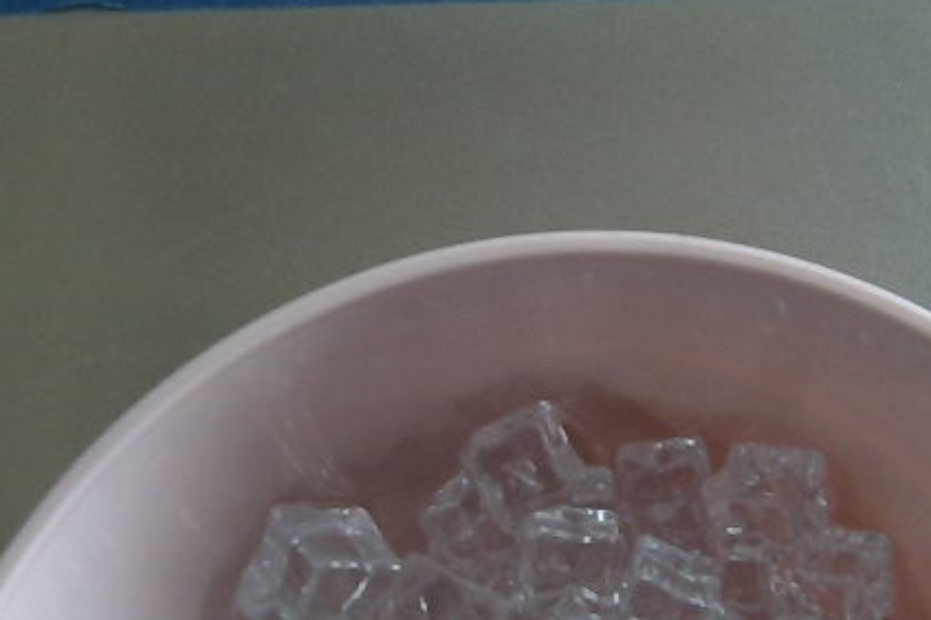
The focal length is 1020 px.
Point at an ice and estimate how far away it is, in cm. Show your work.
Pixel: (322, 563)
Edges: (256, 551), (374, 606)
Size in the image = sqrt((374 - 256)^2 + (606 - 551)^2) = 130 px
Actual size ≈ 2.6 cm
Depth = focal length * actual size / size in the image = 1020 * 2.6 / 130 = 20.4 cm
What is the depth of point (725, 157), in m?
0.253
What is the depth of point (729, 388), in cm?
18.8
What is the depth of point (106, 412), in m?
0.249
